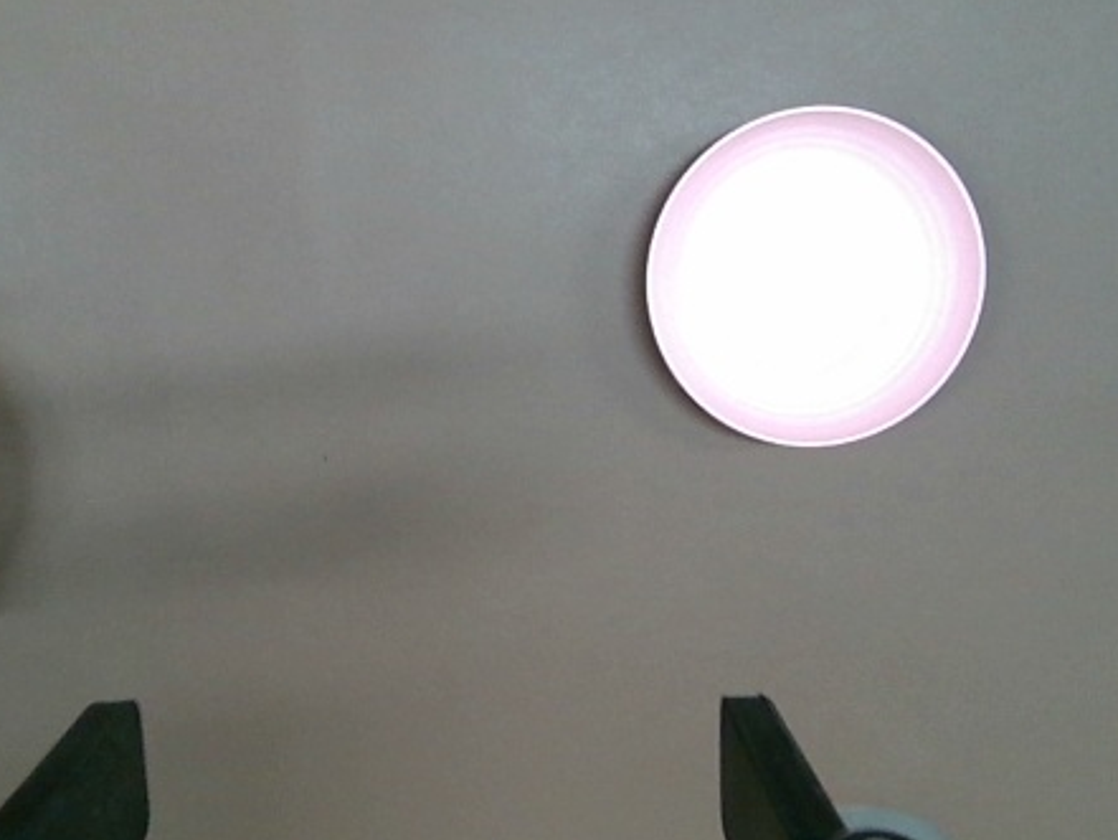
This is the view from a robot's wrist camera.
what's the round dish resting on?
it's resting on a plain grey-brown surface.
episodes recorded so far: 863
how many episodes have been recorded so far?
863 episodes have been recorded so far.
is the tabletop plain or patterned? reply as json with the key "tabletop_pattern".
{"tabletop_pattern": "plain"}
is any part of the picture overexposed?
yes, the middle of the round dish is blown out to pure white.
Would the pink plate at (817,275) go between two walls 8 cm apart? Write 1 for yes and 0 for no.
0
